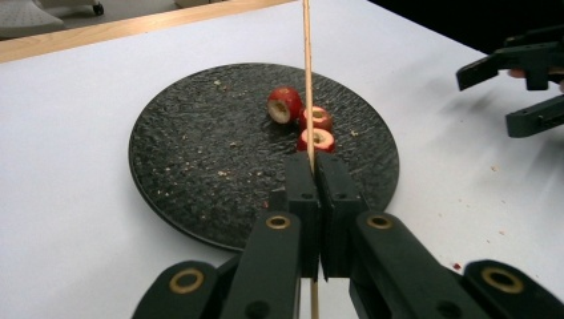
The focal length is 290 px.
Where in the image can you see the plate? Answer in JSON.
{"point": [200, 173]}
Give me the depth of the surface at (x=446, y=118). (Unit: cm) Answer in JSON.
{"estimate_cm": 31.1}
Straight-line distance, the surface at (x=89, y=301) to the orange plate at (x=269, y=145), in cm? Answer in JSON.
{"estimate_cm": null}
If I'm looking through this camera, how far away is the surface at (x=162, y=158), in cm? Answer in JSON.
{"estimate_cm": 20.6}
